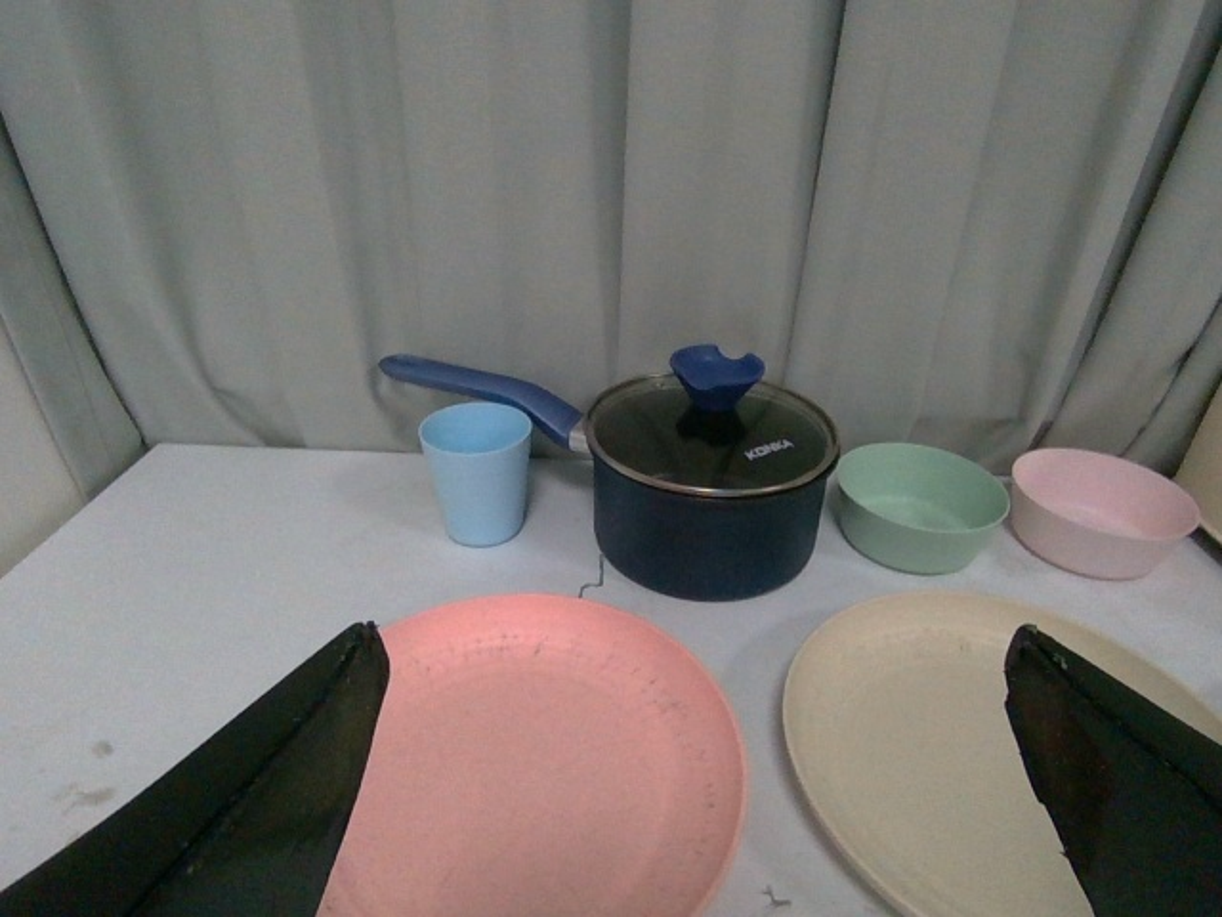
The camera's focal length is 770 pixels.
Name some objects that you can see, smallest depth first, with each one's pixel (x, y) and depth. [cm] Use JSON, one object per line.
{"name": "pink plate", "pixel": [533, 755], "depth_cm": 39.1}
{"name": "light blue cup", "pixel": [506, 463], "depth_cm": 51.3}
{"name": "gray curtain", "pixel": [991, 232], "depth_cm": 52.7}
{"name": "dark blue saucepan", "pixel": [608, 405], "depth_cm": 53.9}
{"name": "beige plate", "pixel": [1200, 474], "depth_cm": 57.9}
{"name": "pink bowl", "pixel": [1093, 514], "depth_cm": 59.5}
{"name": "green bowl", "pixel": [905, 507], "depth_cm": 59.8}
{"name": "gray curtain", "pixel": [96, 440], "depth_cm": 60.3}

